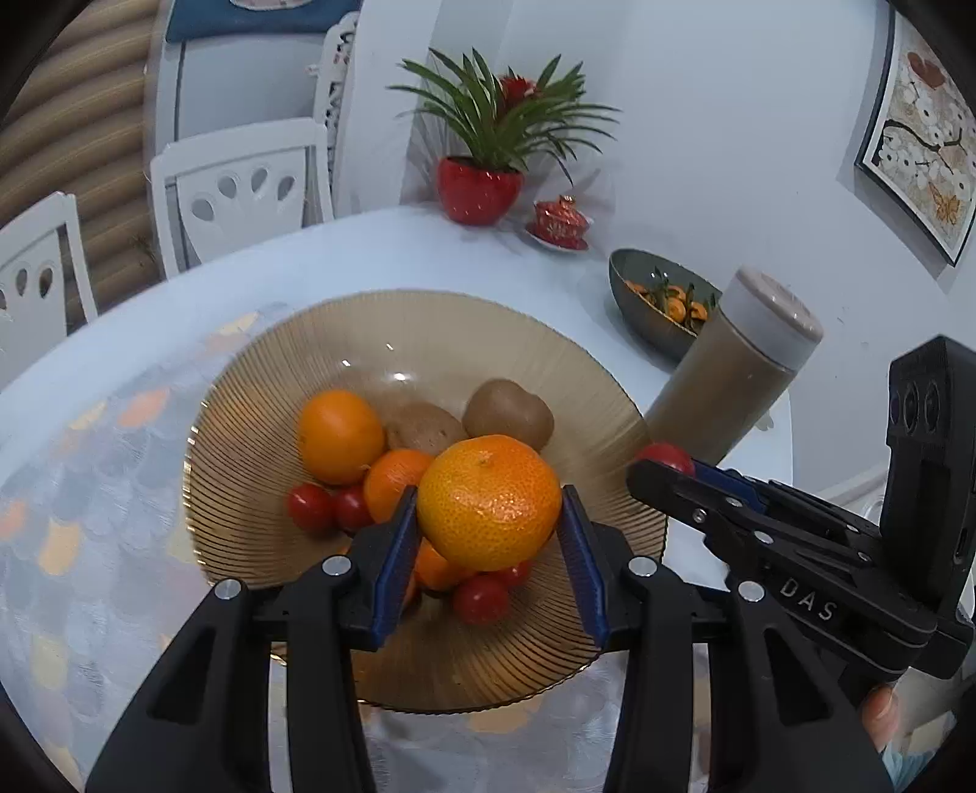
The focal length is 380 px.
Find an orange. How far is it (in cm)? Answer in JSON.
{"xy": [489, 499], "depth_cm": 9.9}
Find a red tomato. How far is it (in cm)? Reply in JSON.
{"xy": [479, 601], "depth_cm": 17.1}
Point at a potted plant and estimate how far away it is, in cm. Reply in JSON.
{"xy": [506, 119], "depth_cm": 46.5}
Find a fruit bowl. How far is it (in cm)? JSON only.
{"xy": [394, 348], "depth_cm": 27.9}
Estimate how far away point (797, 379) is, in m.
0.503
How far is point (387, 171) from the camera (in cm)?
61.5
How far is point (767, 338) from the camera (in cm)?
16.1
